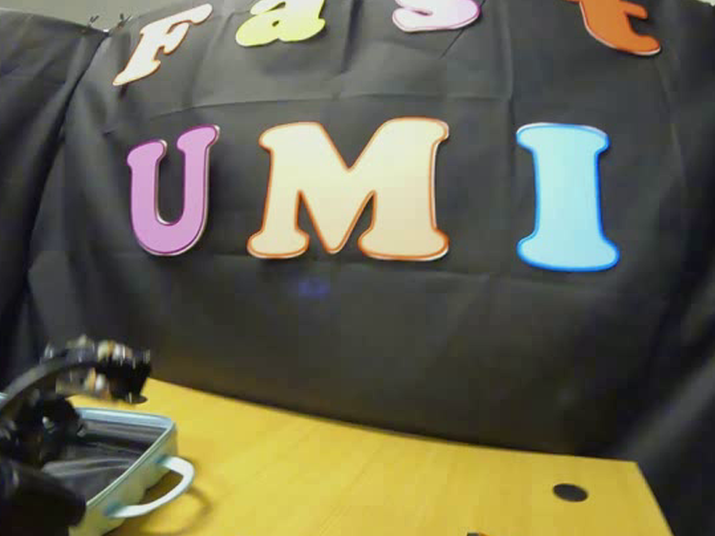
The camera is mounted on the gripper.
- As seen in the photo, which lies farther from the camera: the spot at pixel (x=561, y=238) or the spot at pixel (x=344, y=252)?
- the spot at pixel (x=344, y=252)
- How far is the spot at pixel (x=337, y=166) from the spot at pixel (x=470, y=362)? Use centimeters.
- approx. 46.7 centimeters
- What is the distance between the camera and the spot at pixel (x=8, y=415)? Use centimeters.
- approx. 20.3 centimeters
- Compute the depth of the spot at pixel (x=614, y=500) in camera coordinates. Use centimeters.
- approx. 45.0 centimeters
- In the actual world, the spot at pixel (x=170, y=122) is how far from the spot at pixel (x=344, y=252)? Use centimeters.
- approx. 58.4 centimeters
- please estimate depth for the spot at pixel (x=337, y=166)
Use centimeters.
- approx. 78.0 centimeters
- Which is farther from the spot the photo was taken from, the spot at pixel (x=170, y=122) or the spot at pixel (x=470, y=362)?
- the spot at pixel (x=170, y=122)
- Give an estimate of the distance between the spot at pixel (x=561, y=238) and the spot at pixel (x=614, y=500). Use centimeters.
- approx. 48.4 centimeters
